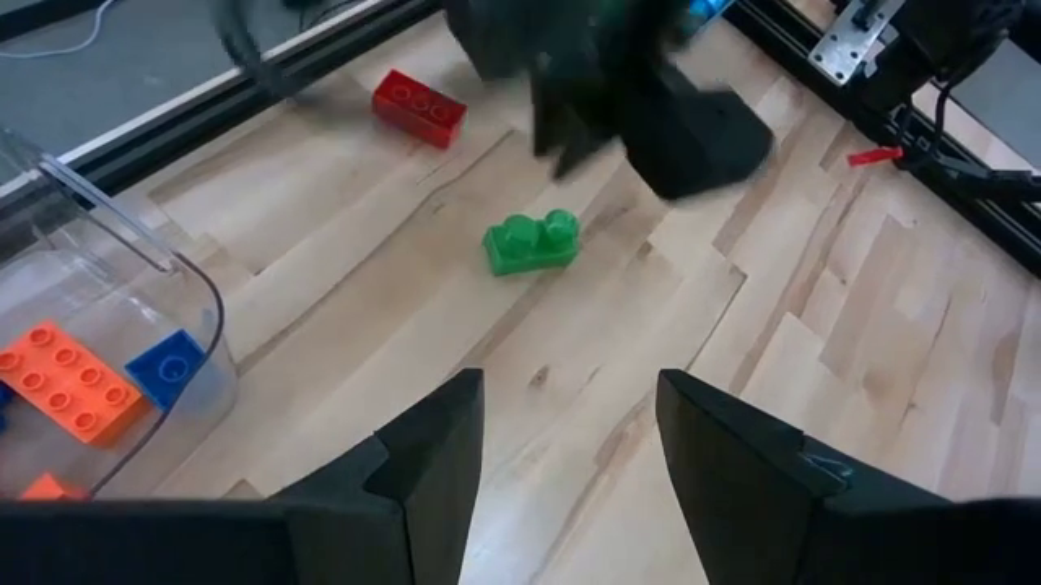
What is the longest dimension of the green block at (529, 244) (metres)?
0.066 m
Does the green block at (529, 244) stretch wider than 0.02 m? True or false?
true
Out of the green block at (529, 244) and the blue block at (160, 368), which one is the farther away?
the green block
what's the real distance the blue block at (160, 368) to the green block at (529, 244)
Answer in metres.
0.231 m
